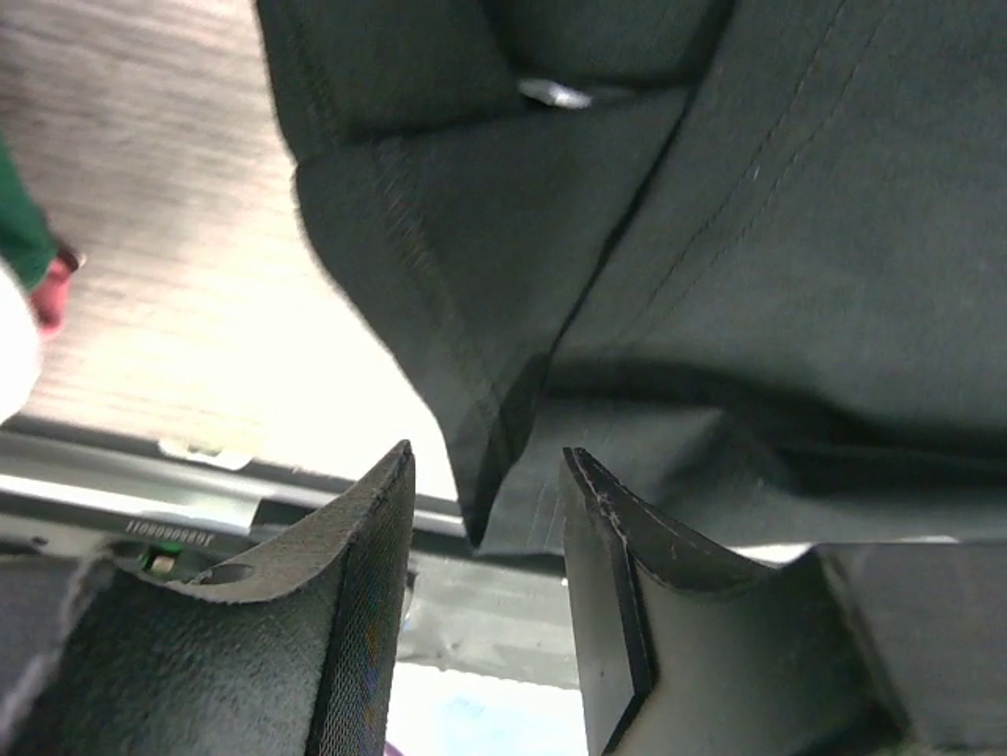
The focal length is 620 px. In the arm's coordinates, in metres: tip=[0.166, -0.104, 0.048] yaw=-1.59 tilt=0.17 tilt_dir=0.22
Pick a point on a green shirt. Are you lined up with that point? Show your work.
Green shirt: at (25, 240)
Where the gripper would land: (494, 397)
Error right in the image: about -0.091 m
Error up in the image: about 0.053 m
Image right, in the arm's axes = (cos(yaw), sin(yaw)) = (cos(-1.59), sin(-1.59)) = (-0.019, -1.000)
Image up, in the arm's axes = (-sin(yaw), cos(yaw)) = (1.000, -0.019)
Move = error right * image right + error up * image up = -0.091 * (-0.019, -1.000) + 0.053 * (1.000, -0.019) = (0.055, 0.090) m
Goal = tip + move = (0.166, -0.104) + (0.055, 0.090) = (0.221, -0.014) m
Length of the move = sqrt(0.055^2 + 0.090^2) = 0.105 m
Lined up (within 0.02 m)? 0.105 >= 0.02, so no
